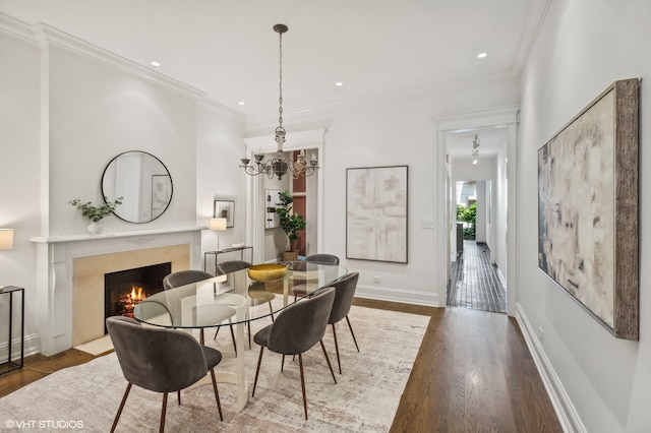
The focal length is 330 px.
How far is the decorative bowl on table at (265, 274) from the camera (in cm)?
292.6
